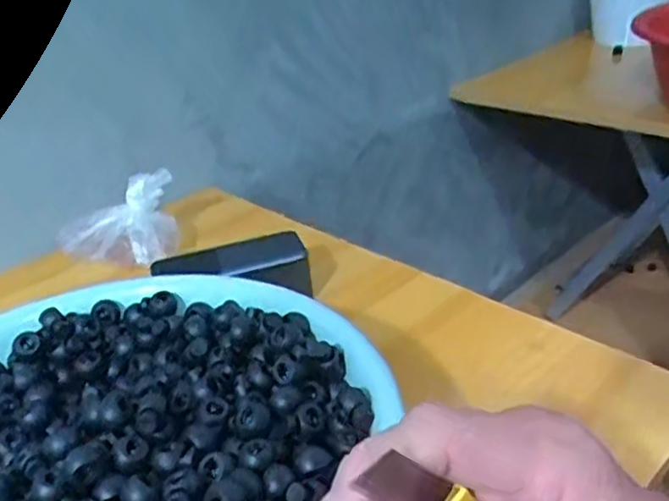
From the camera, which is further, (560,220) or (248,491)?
(560,220)

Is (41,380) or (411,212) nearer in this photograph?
(41,380)

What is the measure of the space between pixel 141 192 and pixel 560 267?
2.635ft

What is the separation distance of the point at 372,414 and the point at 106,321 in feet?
0.613

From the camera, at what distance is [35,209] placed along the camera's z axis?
71.5 cm

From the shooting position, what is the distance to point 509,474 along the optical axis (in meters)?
0.164

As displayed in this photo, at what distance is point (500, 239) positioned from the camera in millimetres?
1127

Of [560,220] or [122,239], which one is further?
[560,220]

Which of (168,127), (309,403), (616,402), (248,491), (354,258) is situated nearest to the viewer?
(248,491)

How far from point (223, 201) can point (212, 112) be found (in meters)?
0.111

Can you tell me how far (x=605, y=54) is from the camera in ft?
2.270

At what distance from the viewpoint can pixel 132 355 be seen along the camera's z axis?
15.45 inches

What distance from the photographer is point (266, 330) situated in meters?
0.361

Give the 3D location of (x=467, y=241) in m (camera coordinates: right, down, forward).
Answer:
(0.228, -0.015, 1.129)

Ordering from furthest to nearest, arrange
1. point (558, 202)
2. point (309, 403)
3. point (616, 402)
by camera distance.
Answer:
point (558, 202), point (616, 402), point (309, 403)

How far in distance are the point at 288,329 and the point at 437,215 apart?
744 millimetres

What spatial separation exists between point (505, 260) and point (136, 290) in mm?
873

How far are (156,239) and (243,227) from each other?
8.8cm

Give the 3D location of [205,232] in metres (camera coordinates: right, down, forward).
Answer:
(-0.128, -0.018, 0.658)

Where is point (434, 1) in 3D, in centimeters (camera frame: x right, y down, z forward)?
(11.3, -28.2, 75.0)

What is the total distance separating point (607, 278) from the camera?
1164 millimetres

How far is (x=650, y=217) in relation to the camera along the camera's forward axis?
0.942 metres

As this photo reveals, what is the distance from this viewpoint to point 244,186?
76.1 centimetres
